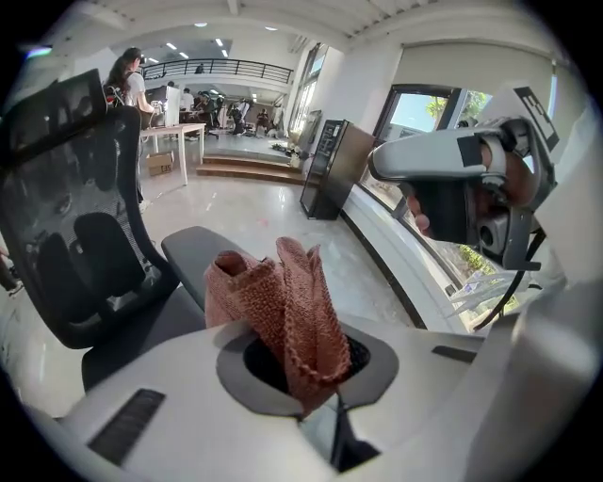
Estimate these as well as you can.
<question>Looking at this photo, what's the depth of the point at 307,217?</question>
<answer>The camera is 1685 mm from the point at 307,217.</answer>
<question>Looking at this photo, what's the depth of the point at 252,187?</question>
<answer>The camera is 1927 mm from the point at 252,187.</answer>
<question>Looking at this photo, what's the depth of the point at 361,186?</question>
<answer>The camera is 1938 mm from the point at 361,186.</answer>
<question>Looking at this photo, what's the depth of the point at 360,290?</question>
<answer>The camera is 1106 mm from the point at 360,290.</answer>
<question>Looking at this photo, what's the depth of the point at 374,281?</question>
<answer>The camera is 1217 mm from the point at 374,281.</answer>
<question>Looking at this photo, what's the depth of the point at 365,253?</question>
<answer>The camera is 1481 mm from the point at 365,253.</answer>
